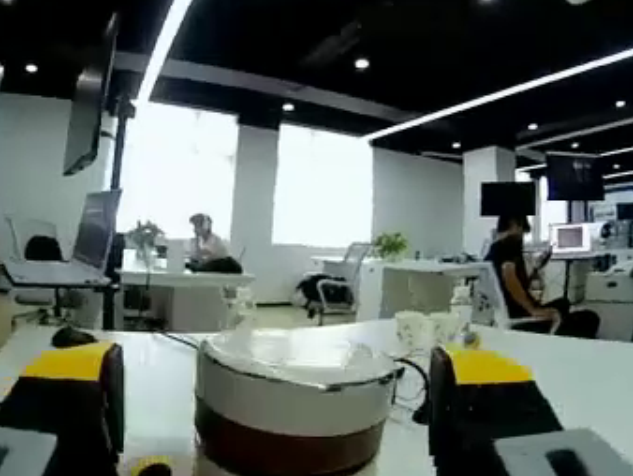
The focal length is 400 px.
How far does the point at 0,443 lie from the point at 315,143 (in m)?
5.378

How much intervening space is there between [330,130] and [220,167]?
1653 millimetres

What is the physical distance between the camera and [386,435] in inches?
18.81

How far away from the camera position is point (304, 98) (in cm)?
437.5

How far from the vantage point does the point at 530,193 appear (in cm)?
349.5

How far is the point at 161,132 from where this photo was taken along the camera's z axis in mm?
4342

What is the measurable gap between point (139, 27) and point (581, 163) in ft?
13.258

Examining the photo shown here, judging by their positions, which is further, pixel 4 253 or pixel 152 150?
pixel 152 150

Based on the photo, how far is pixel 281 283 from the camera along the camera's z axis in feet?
16.045

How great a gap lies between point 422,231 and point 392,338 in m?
4.864

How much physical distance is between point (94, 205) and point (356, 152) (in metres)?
4.789

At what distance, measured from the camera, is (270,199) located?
4.927 m

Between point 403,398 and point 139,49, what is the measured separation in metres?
3.952

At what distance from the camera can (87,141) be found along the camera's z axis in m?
0.802

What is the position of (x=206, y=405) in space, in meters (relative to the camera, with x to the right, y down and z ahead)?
(-0.029, 0.048, 0.101)

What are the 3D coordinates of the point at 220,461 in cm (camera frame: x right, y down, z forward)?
(-2.5, 6.4, 9.6)

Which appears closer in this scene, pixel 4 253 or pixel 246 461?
pixel 246 461

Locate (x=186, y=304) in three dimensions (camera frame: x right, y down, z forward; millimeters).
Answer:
(-960, 523, 2841)

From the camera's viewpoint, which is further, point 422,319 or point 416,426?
point 422,319

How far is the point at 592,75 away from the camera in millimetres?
3398

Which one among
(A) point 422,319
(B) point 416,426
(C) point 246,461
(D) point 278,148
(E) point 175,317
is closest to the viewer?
(C) point 246,461

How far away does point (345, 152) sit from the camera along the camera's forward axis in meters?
5.441

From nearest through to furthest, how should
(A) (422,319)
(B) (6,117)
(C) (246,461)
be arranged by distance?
1. (C) (246,461)
2. (A) (422,319)
3. (B) (6,117)
